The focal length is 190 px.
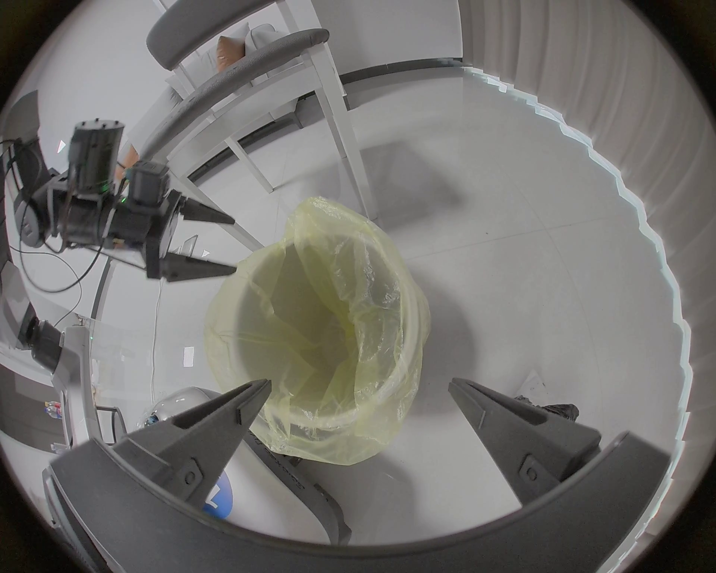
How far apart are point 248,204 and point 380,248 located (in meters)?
0.812

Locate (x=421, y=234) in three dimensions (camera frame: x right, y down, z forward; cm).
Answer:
(16.3, -13.2, 47.2)

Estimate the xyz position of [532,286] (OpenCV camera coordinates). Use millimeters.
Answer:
(402, -1, 351)

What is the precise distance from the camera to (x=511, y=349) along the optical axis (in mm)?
326

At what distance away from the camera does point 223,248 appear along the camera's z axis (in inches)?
27.02

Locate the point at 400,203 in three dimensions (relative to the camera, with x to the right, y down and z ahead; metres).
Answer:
(0.123, -0.240, 0.527)

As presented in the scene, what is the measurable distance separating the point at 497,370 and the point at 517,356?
5.3cm

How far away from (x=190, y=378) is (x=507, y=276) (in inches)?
39.57

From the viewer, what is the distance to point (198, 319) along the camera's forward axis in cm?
59.0

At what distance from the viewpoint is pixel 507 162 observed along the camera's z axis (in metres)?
0.488

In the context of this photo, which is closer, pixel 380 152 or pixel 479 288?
pixel 479 288

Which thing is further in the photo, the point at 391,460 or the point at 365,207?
the point at 365,207

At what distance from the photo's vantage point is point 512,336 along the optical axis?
33.4 centimetres

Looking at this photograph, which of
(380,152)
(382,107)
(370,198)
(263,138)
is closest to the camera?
(370,198)

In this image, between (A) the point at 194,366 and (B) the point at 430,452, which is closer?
(B) the point at 430,452

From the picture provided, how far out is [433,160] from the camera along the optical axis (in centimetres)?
56.1

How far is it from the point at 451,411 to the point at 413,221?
45.6cm

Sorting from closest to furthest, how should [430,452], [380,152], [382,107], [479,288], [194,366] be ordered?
1. [430,452]
2. [479,288]
3. [194,366]
4. [380,152]
5. [382,107]

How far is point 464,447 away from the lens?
28.4 centimetres

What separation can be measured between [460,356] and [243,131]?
57.35 inches

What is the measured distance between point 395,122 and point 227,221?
88.8cm

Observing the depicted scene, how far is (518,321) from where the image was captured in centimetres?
33.9

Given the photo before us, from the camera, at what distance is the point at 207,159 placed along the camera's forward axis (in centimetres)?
92.0
